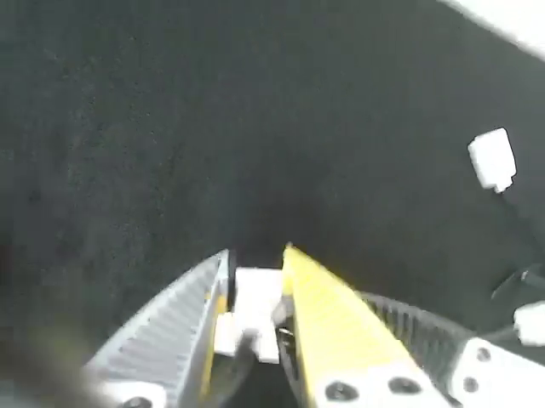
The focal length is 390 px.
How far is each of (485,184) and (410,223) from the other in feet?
0.392

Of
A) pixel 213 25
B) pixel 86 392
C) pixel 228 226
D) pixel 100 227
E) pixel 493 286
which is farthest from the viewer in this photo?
pixel 493 286

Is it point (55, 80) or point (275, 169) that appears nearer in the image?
point (55, 80)

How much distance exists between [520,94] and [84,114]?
48.2 cm

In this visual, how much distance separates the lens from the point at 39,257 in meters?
0.214

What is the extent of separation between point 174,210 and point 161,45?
123 millimetres

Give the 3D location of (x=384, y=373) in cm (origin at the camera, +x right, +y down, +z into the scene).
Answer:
(2.3, 3.4, 7.5)

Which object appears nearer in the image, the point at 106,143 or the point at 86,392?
the point at 86,392

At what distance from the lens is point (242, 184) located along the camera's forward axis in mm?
278

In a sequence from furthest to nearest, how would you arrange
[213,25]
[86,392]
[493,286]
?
[493,286], [213,25], [86,392]

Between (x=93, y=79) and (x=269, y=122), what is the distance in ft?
0.416

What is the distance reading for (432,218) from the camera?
1.145 ft

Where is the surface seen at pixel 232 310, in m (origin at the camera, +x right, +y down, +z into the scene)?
(-0.009, 0.033, 0.116)

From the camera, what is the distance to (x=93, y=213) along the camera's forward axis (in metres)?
0.232

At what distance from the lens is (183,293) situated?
0.104 metres

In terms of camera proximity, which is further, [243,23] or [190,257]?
[243,23]

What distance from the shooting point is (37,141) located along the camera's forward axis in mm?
229

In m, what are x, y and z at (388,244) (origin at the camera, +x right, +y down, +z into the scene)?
(0.104, 0.037, 0.320)

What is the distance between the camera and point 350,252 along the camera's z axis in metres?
0.302

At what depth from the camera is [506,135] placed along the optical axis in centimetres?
42.7

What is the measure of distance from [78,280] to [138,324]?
0.493ft

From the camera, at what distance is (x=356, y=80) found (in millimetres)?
354

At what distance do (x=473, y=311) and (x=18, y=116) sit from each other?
1.235ft
